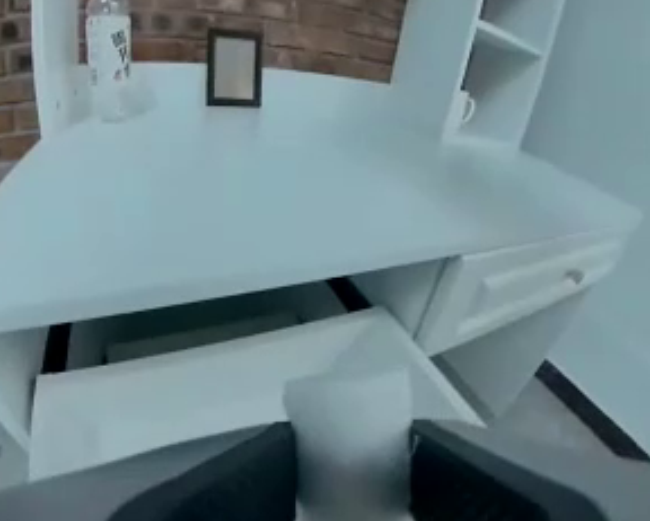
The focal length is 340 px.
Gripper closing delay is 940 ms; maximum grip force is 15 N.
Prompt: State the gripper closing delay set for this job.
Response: 940 ms

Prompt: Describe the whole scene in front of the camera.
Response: A white desk with an open drawer at the front and a closed drawer on the right stands against a brick-patterned wall. A clear bottle with a label and a small dark-framed item sit at the back of the desktop, and a white mug is partly visible on the shelf unit at the right. The gripper's dark fingers appear at the bottom edge.

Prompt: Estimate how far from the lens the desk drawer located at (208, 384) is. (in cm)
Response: 29.7

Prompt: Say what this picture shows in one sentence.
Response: A gripper's view of a white desk with its wide front drawer pulled open and a few items at the back of the desktop.

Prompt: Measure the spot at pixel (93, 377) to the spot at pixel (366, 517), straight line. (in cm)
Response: 24.6

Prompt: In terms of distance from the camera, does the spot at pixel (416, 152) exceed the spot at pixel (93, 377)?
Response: Yes

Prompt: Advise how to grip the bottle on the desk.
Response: Gently around its body, keeping it upright.

